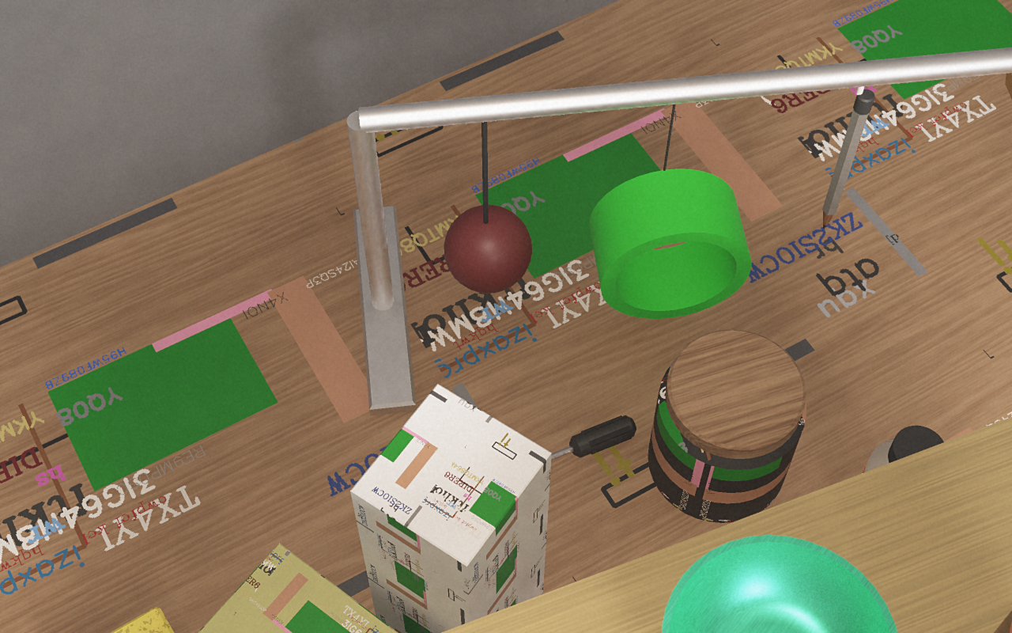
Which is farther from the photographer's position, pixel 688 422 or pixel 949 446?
pixel 688 422

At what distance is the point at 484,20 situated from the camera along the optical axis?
1.074 m

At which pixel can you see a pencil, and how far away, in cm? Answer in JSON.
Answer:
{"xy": [847, 153], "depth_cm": 88.9}

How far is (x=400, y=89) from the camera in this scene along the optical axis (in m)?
1.083

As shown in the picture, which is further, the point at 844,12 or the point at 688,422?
the point at 844,12

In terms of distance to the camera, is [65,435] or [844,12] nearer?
[65,435]

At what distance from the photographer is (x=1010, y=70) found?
2.753 feet

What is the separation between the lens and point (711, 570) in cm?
59.7

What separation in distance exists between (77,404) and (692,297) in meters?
0.404

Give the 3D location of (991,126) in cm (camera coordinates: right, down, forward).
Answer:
(35.7, -14.0, 107.3)

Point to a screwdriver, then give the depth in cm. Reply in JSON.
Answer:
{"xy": [599, 437], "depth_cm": 91.9}

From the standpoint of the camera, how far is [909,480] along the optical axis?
2.112 ft

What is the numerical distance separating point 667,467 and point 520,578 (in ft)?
0.415

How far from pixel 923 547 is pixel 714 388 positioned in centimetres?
23.0

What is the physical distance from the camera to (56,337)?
97.5cm

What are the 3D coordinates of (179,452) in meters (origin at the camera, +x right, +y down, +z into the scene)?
(-0.208, 0.086, 0.929)

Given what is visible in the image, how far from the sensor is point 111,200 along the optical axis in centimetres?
101.2

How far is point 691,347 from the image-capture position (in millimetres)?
856

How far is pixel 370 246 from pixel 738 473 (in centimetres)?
26.6
